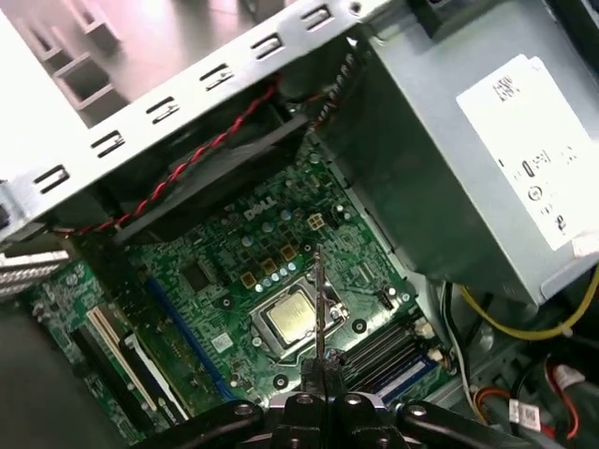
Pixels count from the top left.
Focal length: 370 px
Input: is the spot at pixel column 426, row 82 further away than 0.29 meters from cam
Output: No.
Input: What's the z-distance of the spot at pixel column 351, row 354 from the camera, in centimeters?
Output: 29.2 centimeters from the camera.
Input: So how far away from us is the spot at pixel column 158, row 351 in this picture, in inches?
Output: About 8.6 inches from the camera.
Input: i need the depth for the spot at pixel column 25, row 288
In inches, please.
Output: 10.2 inches or so.
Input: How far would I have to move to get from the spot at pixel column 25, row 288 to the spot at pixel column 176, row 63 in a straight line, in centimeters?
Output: Around 20.1 centimeters, point to point.
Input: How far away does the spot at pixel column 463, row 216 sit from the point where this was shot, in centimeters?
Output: About 16.9 centimeters.
